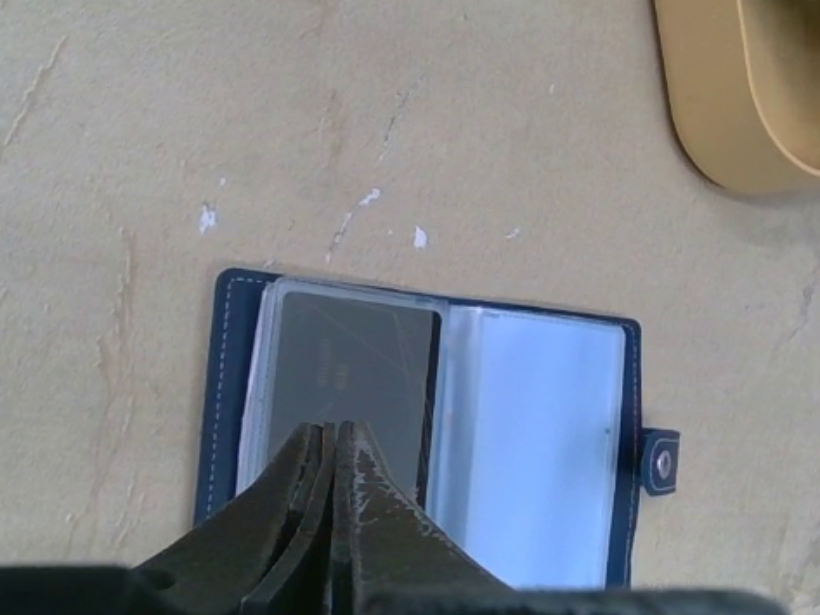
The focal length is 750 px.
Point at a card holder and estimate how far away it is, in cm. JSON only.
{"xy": [529, 487], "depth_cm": 24.9}
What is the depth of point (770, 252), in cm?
31.5
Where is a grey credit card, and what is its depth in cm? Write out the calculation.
Pixel: (356, 345)
Edges: (272, 386), (433, 403)
Size in pixels = √((433 - 272)² + (403 - 386)²) = 162 px
Real size ≈ 5.2 cm
Distance from the camera = focal length · real size / size in pixels = 750 · 5.2 / 162 = 24.1 cm
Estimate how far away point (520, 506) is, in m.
0.247
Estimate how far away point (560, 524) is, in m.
0.252
